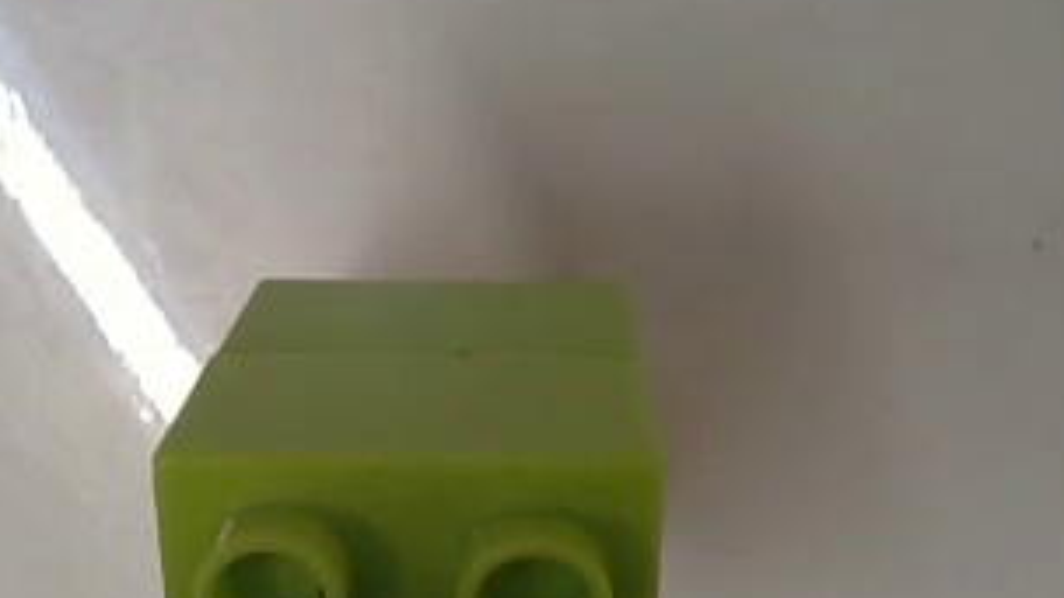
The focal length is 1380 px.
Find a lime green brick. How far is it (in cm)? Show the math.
Position in the image: (407, 501)
Opposite edges: (159, 487), (659, 487)
Size in the image = 659 − 159 = 500 px
True size ≈ 3.0 cm
Distance = focal length × true size ÷ size in the image = 1380 × 3.0 ÷ 500 = 8.3 cm
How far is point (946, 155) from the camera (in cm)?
14.8
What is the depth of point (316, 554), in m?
0.082
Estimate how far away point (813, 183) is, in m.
0.150
